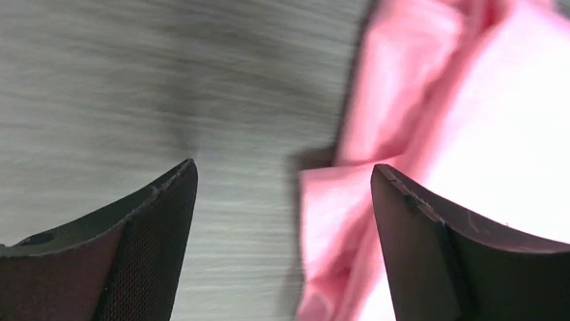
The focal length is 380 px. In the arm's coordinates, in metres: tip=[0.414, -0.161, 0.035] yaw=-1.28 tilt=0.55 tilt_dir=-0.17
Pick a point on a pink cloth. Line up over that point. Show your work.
Pink cloth: at (478, 89)
Going straight down, the gripper lands at: (275, 149)
Gap right in the picture ≈ 0.077 m
Gap up in the picture ≈ 0.030 m
Picture right, in the arm's axes = (cos(yaw), sin(yaw)) = (cos(-1.28), sin(-1.28)) = (0.287, -0.958)
Picture up, in the arm's axes = (-sin(yaw), cos(yaw)) = (0.958, 0.287)
Move = gap right × picture right + gap up × picture up = 0.077 × (0.287, -0.958) + 0.030 × (0.958, 0.287) = (0.051, -0.065) m
Goal = tip + move = (0.414, -0.161) + (0.051, -0.065) = (0.465, -0.226) m
Distance to move = √(0.051² + (-0.065)²) = 0.083 m
Lined up already (within 0.02 m)? 0.083 ≥ 0.02, so no
